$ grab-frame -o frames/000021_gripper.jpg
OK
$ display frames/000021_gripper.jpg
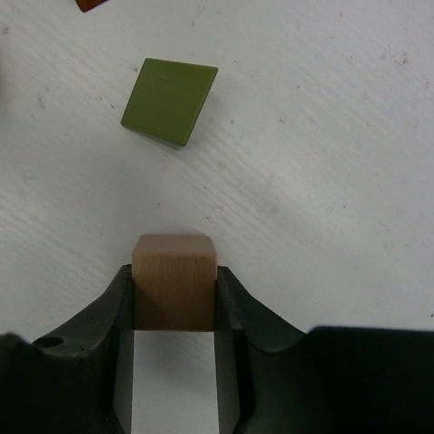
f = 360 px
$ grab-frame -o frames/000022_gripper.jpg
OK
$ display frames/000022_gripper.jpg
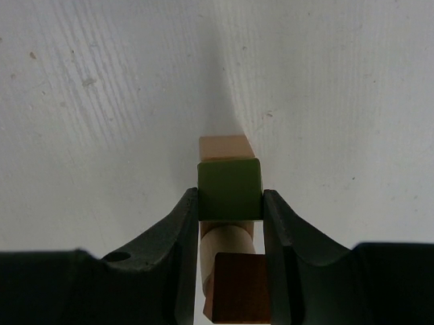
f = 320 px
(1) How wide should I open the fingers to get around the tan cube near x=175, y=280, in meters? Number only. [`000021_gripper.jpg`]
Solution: 0.029
